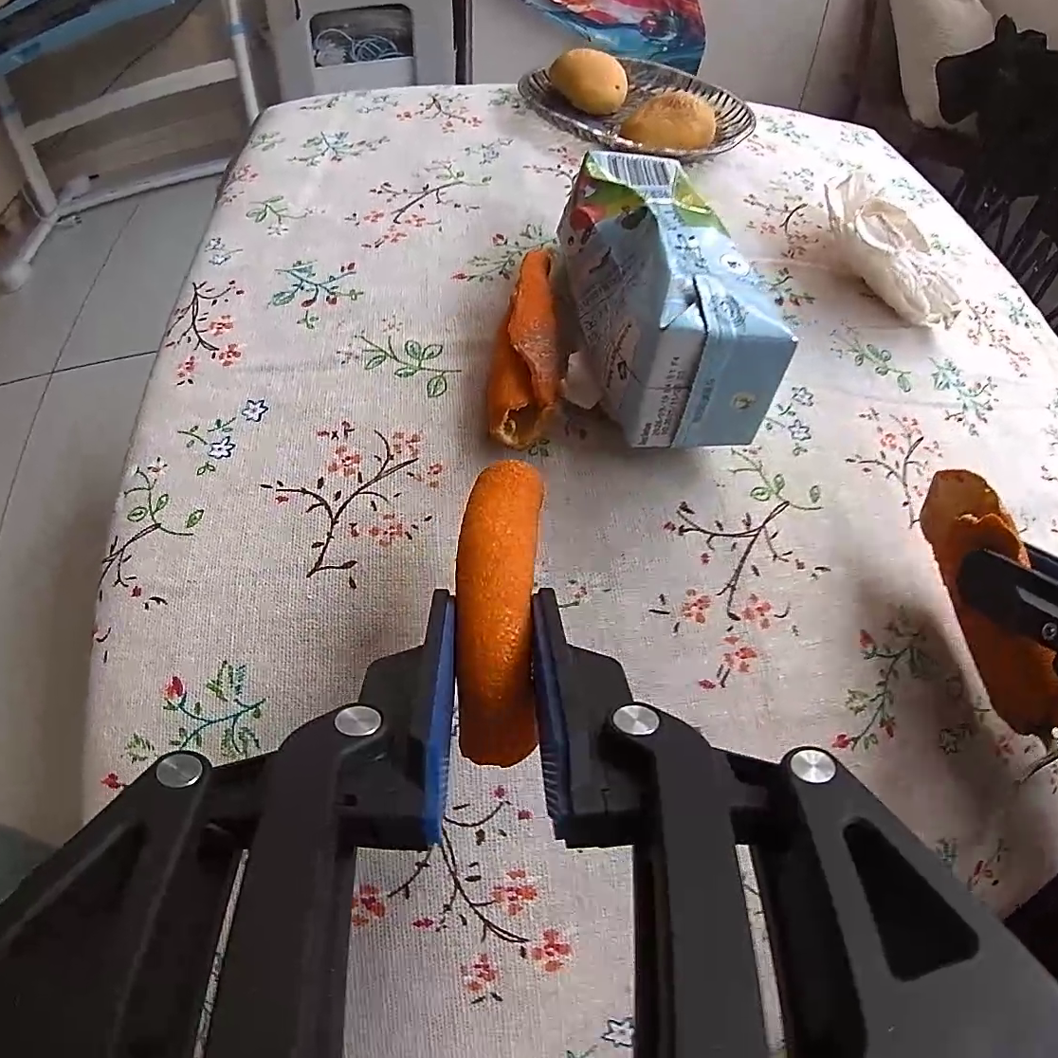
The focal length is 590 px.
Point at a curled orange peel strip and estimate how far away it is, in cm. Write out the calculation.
Location: (499, 604)
Opposite edges: (456, 612), (531, 614)
Size in pixels = sqrt((531 - 456)^2 + (614 - 612)^2) = 75 px
Real size ≈ 1.4 cm
Distance = focal length * real size / size in pixels = 590 * 1.4 / 75 = 11.0 cm
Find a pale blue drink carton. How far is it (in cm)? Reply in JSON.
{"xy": [669, 319], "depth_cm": 13.8}
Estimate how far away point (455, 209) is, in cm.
25.6
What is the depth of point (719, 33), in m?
0.914
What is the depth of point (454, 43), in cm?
92.4
